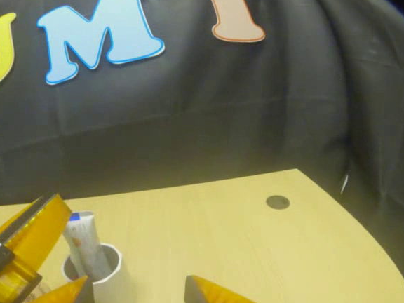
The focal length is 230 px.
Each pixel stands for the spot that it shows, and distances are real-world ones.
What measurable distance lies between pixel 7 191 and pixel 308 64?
1.077 m

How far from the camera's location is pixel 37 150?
539 millimetres

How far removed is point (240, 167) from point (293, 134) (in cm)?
19.7

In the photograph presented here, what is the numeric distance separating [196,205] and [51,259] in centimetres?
32.1

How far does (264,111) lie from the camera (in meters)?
0.594

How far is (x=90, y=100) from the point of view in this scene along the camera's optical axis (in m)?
0.525

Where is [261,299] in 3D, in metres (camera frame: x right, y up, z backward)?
(0.095, -0.206, -0.228)

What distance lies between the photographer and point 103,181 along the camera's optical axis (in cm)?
59.1

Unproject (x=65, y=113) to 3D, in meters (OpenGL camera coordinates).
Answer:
(-0.359, 0.131, -0.525)

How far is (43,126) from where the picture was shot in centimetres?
52.5

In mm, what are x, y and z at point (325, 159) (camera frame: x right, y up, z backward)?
(412, -12, -659)

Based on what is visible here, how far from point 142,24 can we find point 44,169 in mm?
554

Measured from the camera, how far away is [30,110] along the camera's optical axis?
0.507 m

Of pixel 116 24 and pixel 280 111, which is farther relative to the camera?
pixel 280 111

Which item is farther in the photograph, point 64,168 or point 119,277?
point 64,168

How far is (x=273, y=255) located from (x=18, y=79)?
79.7 cm

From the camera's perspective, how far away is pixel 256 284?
25.5 cm

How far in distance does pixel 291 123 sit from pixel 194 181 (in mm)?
340

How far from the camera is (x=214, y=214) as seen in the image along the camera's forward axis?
0.435m

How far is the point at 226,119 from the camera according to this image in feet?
1.923

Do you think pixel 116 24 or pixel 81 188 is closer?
pixel 116 24
